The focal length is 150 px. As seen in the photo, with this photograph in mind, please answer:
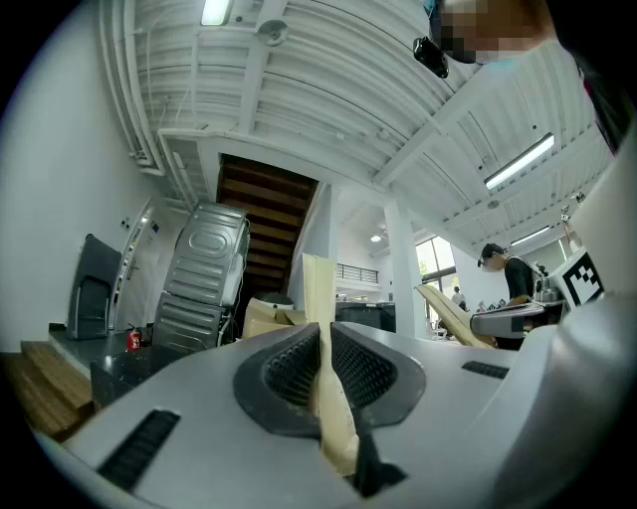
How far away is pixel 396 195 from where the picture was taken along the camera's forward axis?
73.62 inches

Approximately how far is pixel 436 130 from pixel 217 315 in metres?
2.48

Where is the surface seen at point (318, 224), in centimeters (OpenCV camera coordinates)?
(-3.1, -35.3, 190.3)

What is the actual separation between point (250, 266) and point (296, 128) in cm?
215.1

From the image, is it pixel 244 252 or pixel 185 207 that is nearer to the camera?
pixel 244 252

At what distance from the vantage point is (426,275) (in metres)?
4.69

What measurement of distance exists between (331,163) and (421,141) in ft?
3.24

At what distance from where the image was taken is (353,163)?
168.5 cm

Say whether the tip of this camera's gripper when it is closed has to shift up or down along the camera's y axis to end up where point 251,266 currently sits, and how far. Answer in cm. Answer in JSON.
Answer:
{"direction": "down", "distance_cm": 21.3}

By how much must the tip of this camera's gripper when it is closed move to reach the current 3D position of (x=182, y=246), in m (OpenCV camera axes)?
(-1.069, -0.096, 0.808)

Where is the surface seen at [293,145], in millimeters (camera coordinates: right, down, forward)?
(-286, -1113, 1370)

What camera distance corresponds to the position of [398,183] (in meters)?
1.91

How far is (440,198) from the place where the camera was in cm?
201.3

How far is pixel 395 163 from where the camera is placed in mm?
1499

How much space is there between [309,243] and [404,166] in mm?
1557

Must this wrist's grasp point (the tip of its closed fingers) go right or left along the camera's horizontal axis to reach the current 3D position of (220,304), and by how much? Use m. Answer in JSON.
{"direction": "left", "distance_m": 0.726}

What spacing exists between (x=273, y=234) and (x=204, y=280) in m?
1.33

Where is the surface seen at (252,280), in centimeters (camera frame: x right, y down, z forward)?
(-124.7, 53.9, 258.5)

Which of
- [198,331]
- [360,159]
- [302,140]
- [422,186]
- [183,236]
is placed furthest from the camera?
[422,186]

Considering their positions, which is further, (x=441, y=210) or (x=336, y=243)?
(x=441, y=210)

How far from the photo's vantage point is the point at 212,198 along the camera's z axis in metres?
1.84

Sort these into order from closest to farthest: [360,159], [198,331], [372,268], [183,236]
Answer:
1. [198,331]
2. [183,236]
3. [360,159]
4. [372,268]

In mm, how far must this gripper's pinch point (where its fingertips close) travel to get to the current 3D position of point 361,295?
5244

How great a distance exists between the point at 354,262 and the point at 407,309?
367.6 centimetres

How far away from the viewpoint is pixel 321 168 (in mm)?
1526

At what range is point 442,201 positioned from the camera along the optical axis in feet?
6.75

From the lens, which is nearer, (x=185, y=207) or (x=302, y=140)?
(x=302, y=140)
